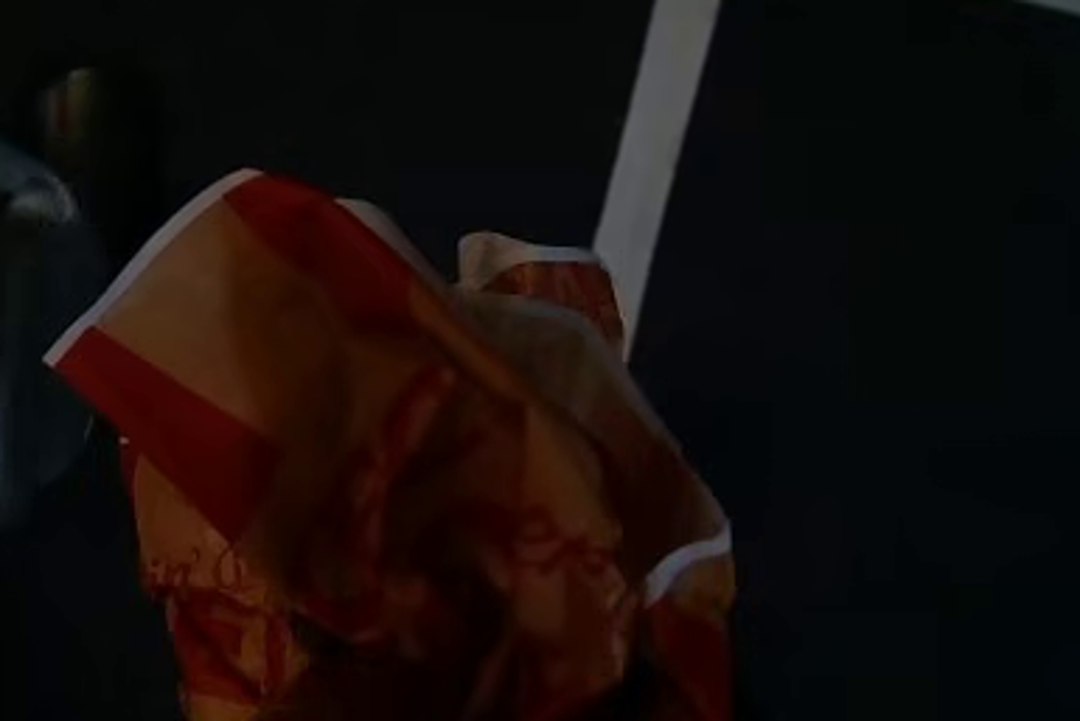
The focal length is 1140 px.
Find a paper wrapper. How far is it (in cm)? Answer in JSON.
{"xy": [439, 570], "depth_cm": 7.2}
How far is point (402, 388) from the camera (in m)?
0.075
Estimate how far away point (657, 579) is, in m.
0.071
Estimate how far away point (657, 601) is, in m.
0.071
